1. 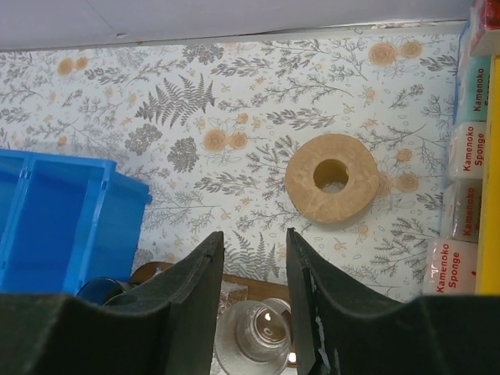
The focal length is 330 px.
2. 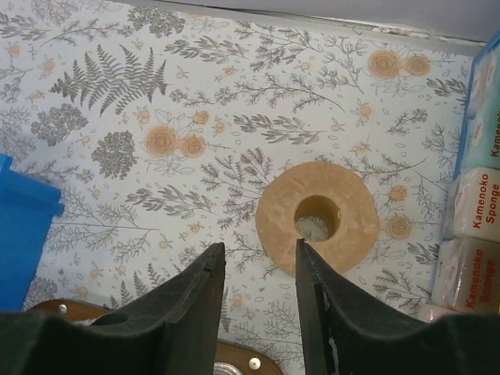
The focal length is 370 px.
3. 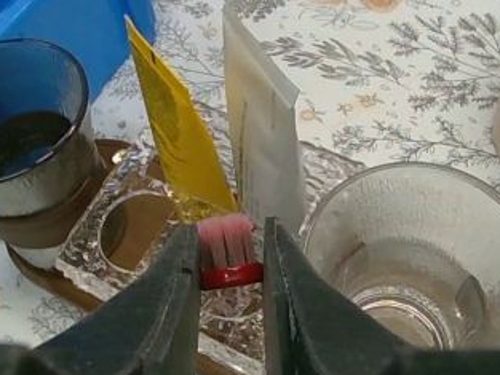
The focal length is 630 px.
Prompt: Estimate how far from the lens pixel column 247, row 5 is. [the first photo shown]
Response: About 53.4 cm

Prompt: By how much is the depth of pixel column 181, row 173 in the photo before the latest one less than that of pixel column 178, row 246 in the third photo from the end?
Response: 7.7 cm

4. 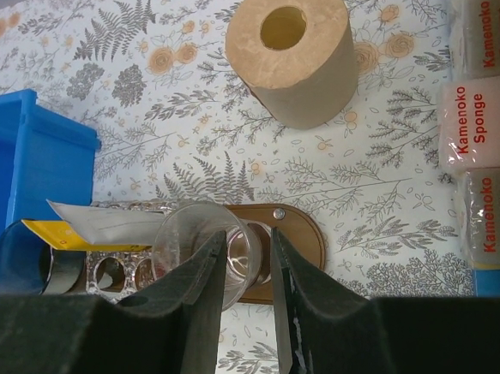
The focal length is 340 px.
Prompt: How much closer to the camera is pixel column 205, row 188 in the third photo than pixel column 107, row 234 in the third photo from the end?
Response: 17.8 cm

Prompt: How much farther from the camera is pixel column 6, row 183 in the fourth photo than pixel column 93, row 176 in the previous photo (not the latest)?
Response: 19.3 cm

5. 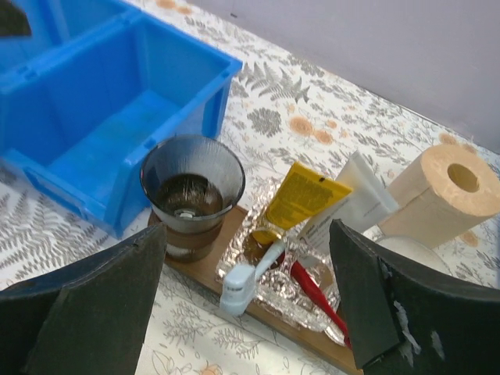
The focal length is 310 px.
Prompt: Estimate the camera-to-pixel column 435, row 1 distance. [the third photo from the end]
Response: About 46.5 cm

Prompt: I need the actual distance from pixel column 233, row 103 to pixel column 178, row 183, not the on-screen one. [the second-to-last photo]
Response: About 12.0 cm

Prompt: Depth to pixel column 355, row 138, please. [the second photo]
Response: About 43.7 cm

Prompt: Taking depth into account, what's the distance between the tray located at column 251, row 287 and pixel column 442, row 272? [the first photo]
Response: About 23.6 cm

